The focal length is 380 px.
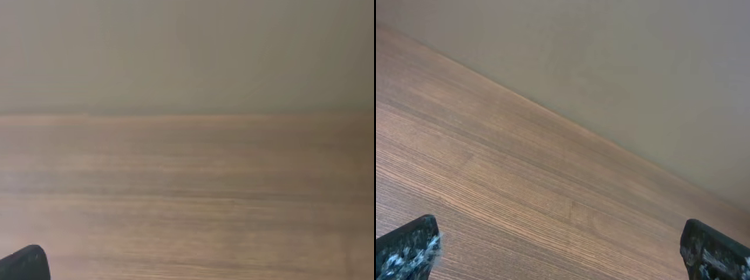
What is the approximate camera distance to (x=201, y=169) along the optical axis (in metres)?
0.50

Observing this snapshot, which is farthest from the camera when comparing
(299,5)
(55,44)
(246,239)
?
(55,44)

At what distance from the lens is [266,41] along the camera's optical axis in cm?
59.1

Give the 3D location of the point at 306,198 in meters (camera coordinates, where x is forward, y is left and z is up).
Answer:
(0.418, -0.135, -0.066)

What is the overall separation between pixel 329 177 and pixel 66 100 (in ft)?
1.58

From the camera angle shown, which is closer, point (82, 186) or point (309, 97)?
point (82, 186)

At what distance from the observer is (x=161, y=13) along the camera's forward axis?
1.980 feet

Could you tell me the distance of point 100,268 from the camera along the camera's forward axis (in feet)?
1.19

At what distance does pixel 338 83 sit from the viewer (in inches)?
23.56

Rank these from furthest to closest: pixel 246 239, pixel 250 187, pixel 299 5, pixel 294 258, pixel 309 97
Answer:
pixel 309 97, pixel 299 5, pixel 250 187, pixel 246 239, pixel 294 258

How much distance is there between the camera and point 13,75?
0.70m

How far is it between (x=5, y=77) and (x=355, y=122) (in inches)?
23.83

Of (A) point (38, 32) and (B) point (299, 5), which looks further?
(A) point (38, 32)

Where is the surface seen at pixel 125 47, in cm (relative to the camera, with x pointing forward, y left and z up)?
(64.1, 9.9, 15.4)

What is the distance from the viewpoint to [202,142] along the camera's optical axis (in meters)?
0.56

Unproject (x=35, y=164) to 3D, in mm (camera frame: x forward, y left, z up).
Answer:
(555, 206, -33)

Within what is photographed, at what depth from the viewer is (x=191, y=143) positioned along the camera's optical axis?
1.844 ft

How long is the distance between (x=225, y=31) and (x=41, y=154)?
33.2 centimetres

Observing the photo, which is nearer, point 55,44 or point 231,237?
point 231,237

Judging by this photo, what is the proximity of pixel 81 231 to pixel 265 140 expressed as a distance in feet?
0.91

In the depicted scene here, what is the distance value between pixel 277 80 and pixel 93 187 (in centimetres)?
33.4

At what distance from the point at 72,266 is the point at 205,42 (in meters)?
0.39

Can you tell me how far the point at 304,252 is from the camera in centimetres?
34.7
